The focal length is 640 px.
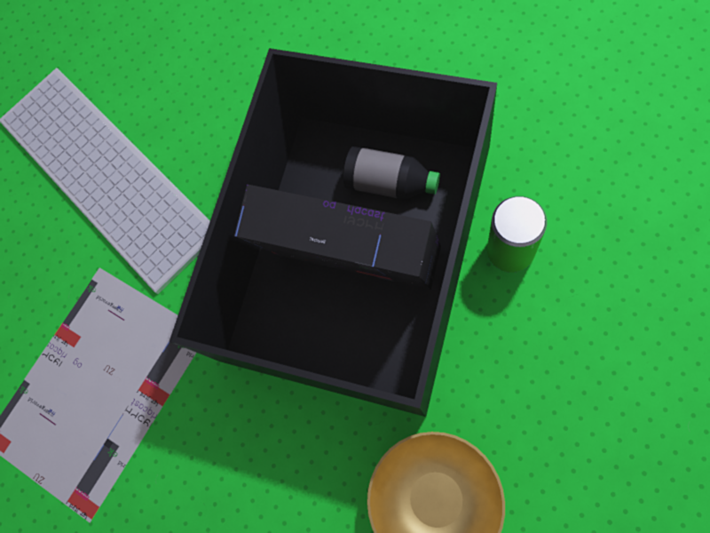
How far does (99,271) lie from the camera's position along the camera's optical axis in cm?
97.1

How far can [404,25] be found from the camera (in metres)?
1.014

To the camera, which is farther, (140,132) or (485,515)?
(140,132)

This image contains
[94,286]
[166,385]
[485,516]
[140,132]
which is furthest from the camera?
[140,132]

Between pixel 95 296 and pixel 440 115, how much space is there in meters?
0.574

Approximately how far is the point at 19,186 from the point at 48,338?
0.266m

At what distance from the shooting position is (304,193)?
3.129ft

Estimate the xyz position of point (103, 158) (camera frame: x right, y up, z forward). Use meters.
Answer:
(-0.398, 0.171, 1.007)

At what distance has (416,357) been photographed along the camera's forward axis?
861 mm

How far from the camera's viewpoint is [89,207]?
3.234 feet

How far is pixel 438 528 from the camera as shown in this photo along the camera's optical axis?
0.796 m

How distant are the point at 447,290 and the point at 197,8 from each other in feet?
2.310

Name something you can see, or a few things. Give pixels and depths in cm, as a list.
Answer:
- can (516,233): 76.6 cm
- keyboard (108,179): 99.8 cm
- bottle (387,174): 87.9 cm

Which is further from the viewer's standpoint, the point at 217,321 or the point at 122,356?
the point at 122,356

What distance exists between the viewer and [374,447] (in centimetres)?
83.9

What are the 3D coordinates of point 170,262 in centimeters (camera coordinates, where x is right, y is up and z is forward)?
(-27.3, 0.6, 94.2)

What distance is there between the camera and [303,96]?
922 mm

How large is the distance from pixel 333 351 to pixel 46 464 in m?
0.437
